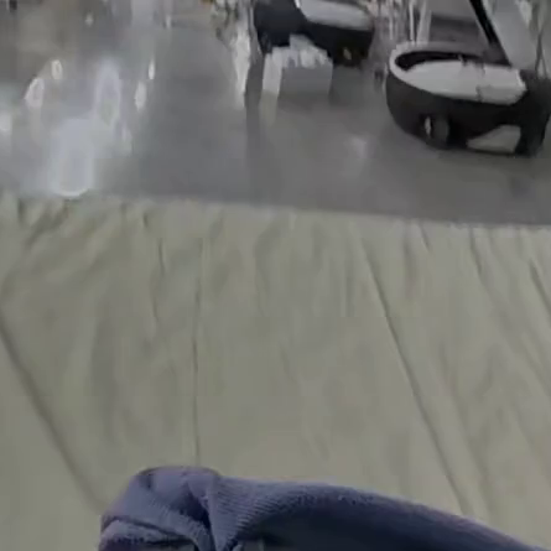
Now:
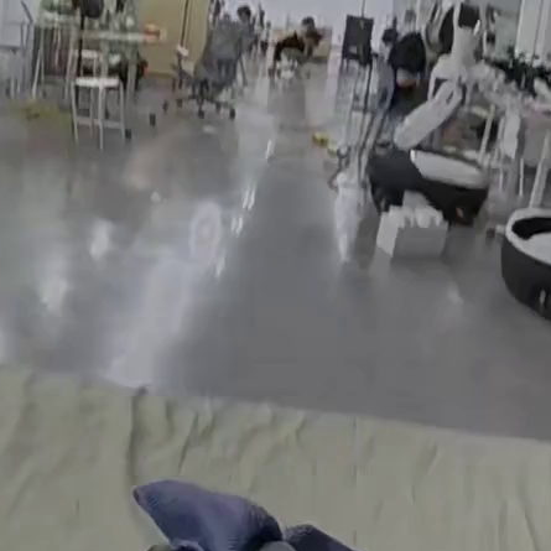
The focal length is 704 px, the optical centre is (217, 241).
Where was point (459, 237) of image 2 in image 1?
[347, 77]
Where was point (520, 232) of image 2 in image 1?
[403, 64]
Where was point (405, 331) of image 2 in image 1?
[291, 163]
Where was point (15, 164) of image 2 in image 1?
out of view
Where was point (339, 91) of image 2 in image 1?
out of view
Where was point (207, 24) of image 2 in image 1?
out of view
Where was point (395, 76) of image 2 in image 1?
out of view
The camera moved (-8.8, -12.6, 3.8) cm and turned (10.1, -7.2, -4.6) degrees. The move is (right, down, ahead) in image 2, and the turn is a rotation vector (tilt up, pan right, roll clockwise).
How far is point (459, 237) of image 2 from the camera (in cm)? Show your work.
In image 1: (347, 77)
Lens distortion: too large to triangulate
Estimated depth ~ 364.1 cm
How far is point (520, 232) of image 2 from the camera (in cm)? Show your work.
In image 1: (403, 64)
Lens distortion: too large to triangulate
Estimated depth ~ 288.5 cm
